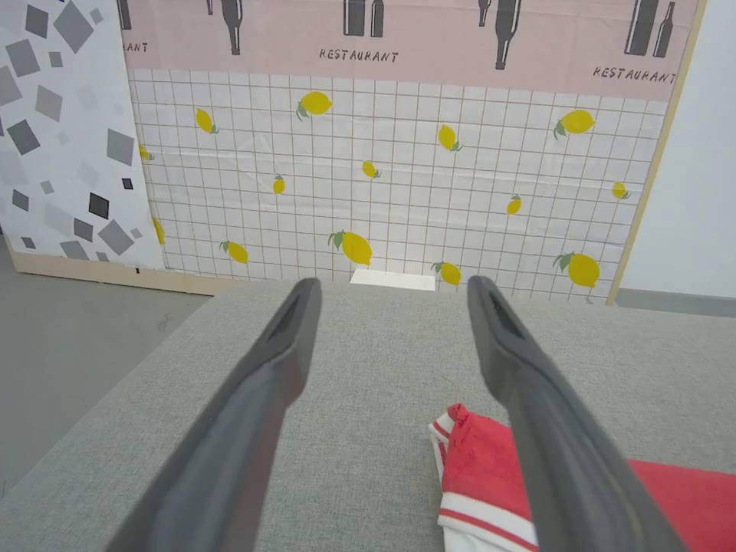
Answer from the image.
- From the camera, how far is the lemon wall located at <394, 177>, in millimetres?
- 902 millimetres
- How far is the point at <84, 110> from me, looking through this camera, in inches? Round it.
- 37 inches
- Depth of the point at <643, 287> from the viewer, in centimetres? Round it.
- 111 centimetres
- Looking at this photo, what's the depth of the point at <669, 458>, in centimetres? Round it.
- 25 centimetres
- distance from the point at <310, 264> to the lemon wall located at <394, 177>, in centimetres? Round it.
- 34 centimetres
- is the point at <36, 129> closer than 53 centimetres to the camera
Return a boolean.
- false
